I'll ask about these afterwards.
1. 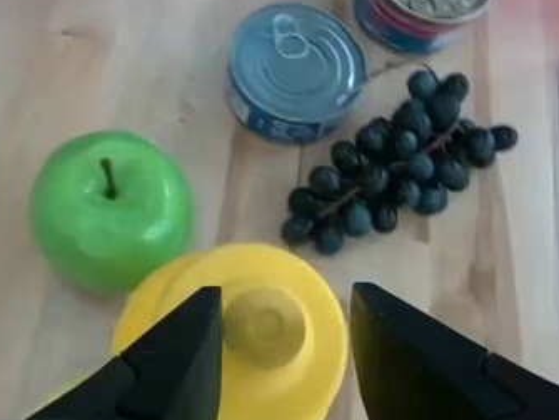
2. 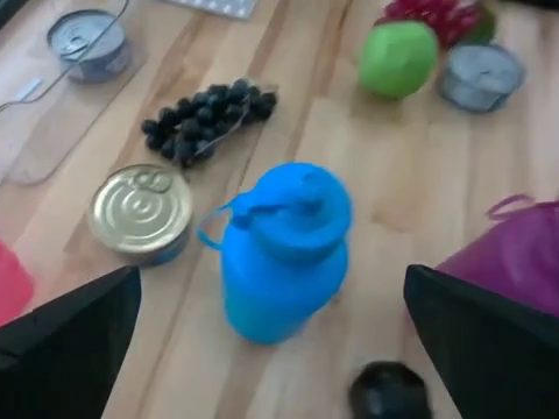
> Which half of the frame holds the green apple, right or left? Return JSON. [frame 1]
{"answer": "left"}
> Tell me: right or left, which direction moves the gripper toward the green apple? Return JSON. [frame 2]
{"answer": "right"}
